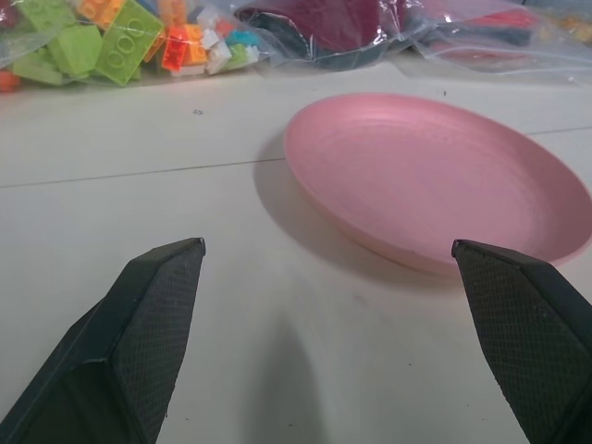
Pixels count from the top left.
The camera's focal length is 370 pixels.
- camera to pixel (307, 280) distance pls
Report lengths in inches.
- 7.3 in
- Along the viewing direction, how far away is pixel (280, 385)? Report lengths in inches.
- 5.6 in
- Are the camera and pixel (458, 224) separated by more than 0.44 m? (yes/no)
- no
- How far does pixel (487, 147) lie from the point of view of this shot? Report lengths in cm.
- 29.3 cm
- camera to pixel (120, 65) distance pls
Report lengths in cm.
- 32.5 cm
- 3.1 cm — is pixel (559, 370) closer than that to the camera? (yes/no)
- no
